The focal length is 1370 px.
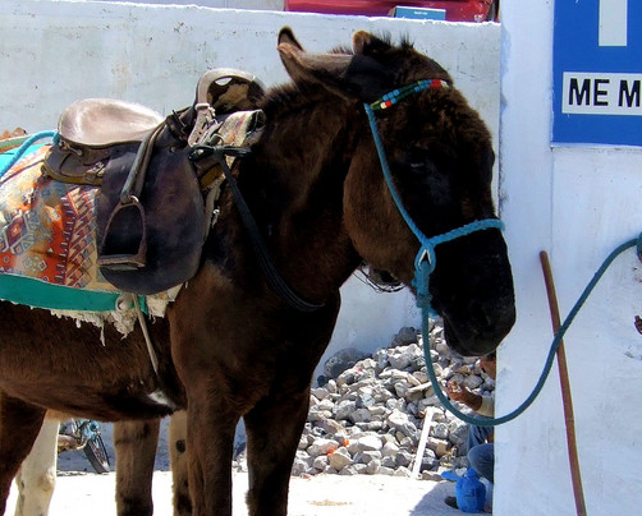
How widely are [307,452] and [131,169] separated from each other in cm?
726

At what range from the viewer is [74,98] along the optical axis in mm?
12179

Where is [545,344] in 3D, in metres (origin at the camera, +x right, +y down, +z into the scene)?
(0.71, 0.28, 4.45)

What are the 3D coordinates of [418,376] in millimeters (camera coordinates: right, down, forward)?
(846, 1028, 12006)

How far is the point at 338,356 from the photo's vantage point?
1281 centimetres

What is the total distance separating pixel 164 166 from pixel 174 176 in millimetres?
83

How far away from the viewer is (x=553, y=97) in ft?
14.8

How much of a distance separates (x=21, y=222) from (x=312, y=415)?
24.4ft

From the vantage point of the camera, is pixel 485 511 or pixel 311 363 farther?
pixel 485 511

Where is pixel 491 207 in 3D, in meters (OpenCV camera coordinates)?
(0.50, -0.15, 4.12)

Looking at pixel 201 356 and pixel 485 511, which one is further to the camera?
pixel 485 511

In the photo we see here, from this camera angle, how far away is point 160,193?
4.52 meters

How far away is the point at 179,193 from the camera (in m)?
4.49

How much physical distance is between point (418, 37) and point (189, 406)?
8.43 m

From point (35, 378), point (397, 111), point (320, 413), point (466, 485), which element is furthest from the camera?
point (320, 413)

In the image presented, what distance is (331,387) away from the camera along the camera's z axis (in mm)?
12364

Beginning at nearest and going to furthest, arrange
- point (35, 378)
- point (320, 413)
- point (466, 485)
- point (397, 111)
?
point (397, 111)
point (35, 378)
point (466, 485)
point (320, 413)

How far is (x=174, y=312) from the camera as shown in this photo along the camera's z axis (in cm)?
454

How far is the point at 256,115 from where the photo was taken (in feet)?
15.2

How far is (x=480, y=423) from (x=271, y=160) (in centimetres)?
112

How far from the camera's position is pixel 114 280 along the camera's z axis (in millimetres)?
4464

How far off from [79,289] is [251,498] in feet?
3.08
